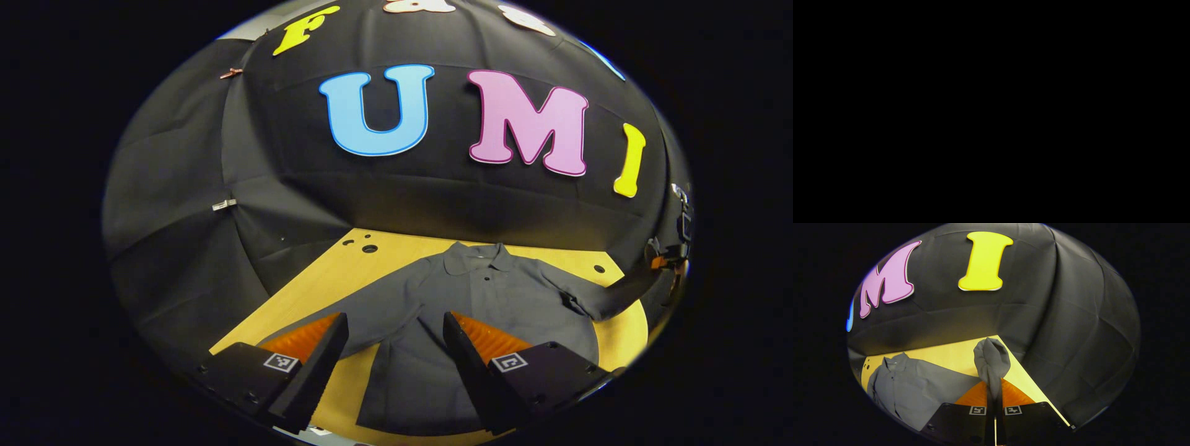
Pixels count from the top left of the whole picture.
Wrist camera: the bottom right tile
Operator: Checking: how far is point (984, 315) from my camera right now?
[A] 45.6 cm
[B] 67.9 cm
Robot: A
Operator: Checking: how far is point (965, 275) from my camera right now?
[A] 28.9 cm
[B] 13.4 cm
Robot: A
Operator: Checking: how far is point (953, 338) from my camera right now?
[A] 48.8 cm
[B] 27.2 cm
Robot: A
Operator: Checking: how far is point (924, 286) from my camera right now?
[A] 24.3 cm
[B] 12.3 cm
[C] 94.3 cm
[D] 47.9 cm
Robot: A
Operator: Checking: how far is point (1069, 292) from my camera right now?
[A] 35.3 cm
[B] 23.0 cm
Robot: A
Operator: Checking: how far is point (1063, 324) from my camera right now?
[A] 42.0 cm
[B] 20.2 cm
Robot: A
